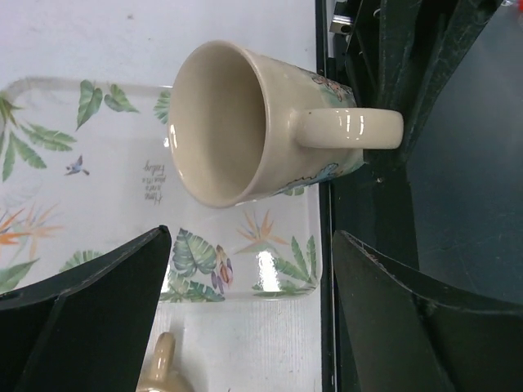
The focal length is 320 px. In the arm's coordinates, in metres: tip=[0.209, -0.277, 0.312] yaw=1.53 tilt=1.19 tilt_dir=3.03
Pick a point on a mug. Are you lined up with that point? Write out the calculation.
Mug: at (245, 123)
Going straight down, the gripper lands at: (220, 276)
Error right in the image: about 0.001 m
Error up in the image: about 0.081 m
Image right, in the arm's axes = (cos(yaw), sin(yaw)) = (cos(1.53), sin(1.53)) = (0.041, 0.999)
Image up, in the arm's axes = (-sin(yaw), cos(yaw)) = (-0.999, 0.041)
Move = error right * image right + error up * image up = 0.001 * (0.041, 0.999) + 0.081 * (-0.999, 0.041) = (-0.081, 0.004) m
Target = tip + move = (0.209, -0.277) + (-0.081, 0.004) = (0.128, -0.273) m
Distance to move = sqrt((-0.081)^2 + 0.004^2) = 0.081 m
Lined up (within 0.02 m)? 0.081 >= 0.02, so no
